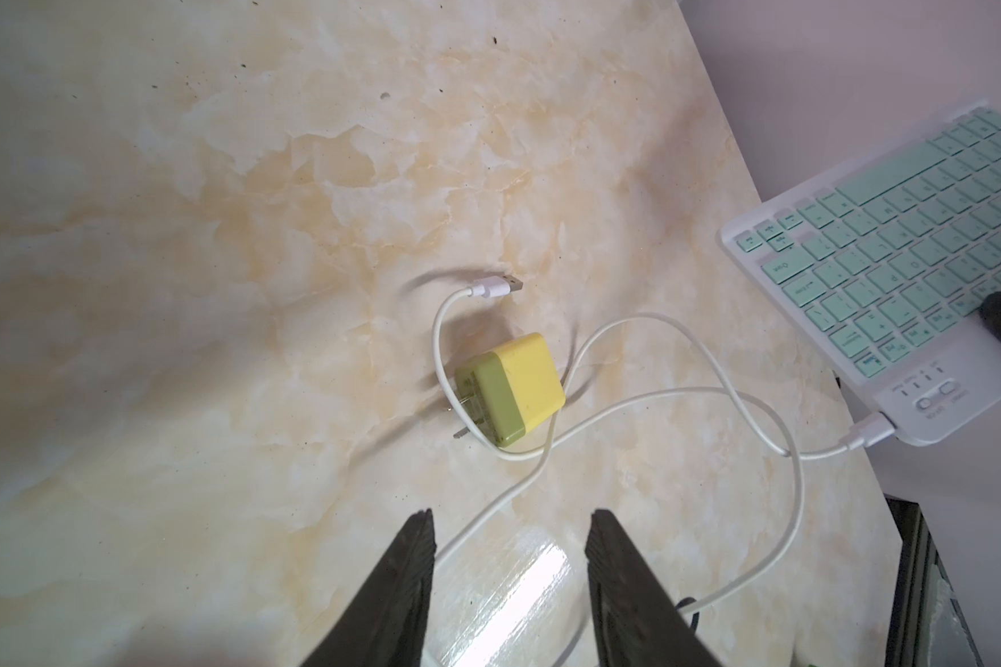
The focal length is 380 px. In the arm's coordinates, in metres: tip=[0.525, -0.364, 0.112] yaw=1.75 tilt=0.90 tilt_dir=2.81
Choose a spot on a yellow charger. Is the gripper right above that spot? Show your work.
Yellow charger: at (511, 394)
Spot straight below the gripper: (397, 491)
Gap right in the image ~ 0.045 m
Gap up in the image ~ 0.041 m
Image right, in the arm's axes = (cos(yaw), sin(yaw)) = (cos(1.75), sin(1.75)) = (-0.178, 0.984)
Image up, in the arm's axes = (-sin(yaw), cos(yaw)) = (-0.984, -0.178)
Move = gap right * image right + gap up * image up = 0.045 * (-0.178, 0.984) + 0.041 * (-0.984, -0.178) = (-0.048, 0.037) m
Goal = tip + move = (0.525, -0.364) + (-0.048, 0.037) = (0.477, -0.327) m
Distance to move = sqrt((-0.048)**2 + 0.037**2) = 0.061 m
Lined up (within 0.02 m)? 0.061 >= 0.02, so no
